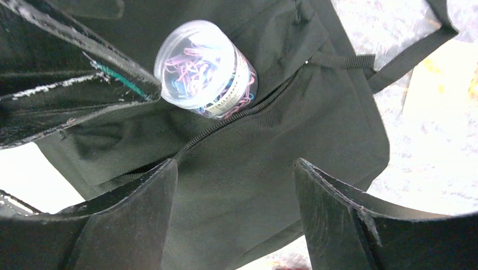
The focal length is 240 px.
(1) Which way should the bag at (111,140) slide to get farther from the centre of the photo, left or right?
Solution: left
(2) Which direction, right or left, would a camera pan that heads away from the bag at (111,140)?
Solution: right
